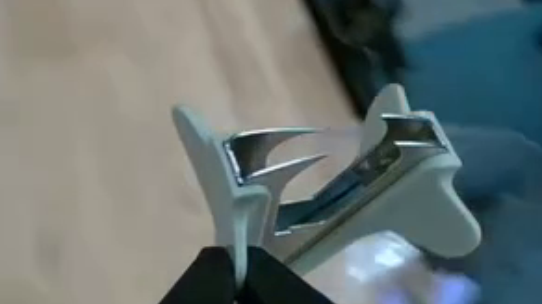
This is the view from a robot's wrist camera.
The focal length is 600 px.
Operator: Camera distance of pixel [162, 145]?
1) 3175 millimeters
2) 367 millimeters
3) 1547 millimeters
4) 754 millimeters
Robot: 2
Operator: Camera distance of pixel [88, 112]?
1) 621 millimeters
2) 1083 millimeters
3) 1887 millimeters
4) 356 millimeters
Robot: 4
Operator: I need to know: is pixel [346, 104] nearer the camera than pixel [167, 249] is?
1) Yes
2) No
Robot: 2
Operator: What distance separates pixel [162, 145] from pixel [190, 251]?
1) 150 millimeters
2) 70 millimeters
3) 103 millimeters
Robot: 2
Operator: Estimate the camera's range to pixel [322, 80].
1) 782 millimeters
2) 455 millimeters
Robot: 2
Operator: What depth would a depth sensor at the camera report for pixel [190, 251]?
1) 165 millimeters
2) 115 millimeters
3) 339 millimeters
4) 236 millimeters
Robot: 3
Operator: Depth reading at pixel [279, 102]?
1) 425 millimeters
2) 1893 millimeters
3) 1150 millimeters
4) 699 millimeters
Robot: 1
